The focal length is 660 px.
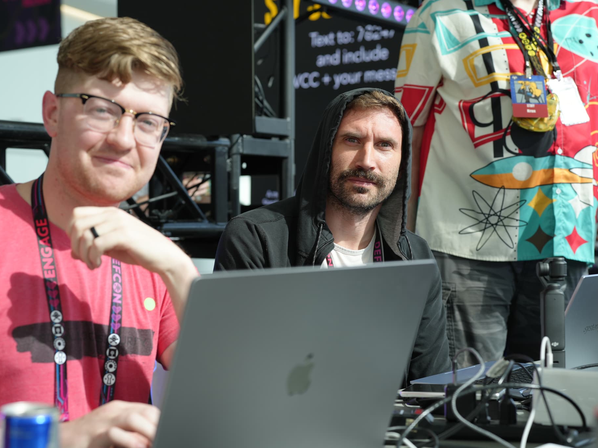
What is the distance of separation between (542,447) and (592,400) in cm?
22

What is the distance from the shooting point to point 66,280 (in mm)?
1114

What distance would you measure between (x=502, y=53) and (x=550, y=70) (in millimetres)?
199

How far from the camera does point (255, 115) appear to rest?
12.7 ft

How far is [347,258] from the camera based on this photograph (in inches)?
74.8

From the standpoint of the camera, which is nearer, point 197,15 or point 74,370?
point 74,370

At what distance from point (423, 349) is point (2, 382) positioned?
1.12m

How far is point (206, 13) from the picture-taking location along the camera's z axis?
340 centimetres

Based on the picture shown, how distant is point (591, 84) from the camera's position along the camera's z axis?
2.35 metres

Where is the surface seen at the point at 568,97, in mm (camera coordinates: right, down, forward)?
(945, -444, 2300)

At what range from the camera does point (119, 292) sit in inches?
46.0

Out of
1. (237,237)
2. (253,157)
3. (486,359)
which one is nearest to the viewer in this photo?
(237,237)

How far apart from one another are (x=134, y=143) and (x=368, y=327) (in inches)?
22.3

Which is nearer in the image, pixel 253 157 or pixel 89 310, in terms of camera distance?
pixel 89 310

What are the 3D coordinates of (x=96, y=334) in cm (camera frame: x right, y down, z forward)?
(-35, 19, 113)

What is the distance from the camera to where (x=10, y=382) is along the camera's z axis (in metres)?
1.04

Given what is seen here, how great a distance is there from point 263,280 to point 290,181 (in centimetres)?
320

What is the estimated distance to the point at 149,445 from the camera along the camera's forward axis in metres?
0.80

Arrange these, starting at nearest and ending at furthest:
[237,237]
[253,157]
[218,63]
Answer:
[237,237], [218,63], [253,157]

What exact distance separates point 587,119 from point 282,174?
6.38 ft

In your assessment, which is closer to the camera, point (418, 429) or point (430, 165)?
point (418, 429)

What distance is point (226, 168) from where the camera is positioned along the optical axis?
3642mm

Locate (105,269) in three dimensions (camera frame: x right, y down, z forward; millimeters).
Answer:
(-345, 81, 1174)
